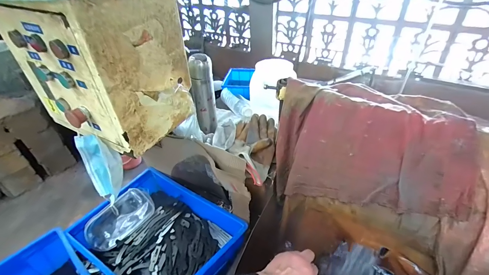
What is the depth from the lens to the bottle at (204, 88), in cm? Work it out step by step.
Opposite edges: (198, 53), (207, 134)
Real span parallel to the image plane ≈ 22.7 cm
Span in the image = √((207 − 198)² + (134 − 53)²) = 81 px
Focal length ≈ 250 px
Depth = focal length × real span / span in the image = 250 × 22.7 / 81 = 70.1 cm
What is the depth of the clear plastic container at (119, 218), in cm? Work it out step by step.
Opposite edges: (88, 245), (149, 195)
Real span parallel to the image plane ≈ 23.8 cm
Span in the image = √((149 − 88)² + (245 − 195)²) = 79 px
Depth = focal length × real span / span in the image = 250 × 23.8 / 79 = 75.3 cm
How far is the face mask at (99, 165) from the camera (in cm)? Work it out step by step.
Opposite edges: (81, 135), (112, 204)
Real span parallel to the image plane ≈ 16.8 cm
Span in the image = √((112 − 81)² + (204 − 135)²) = 76 px
Depth = focal length × real span / span in the image = 250 × 16.8 / 76 = 55.3 cm
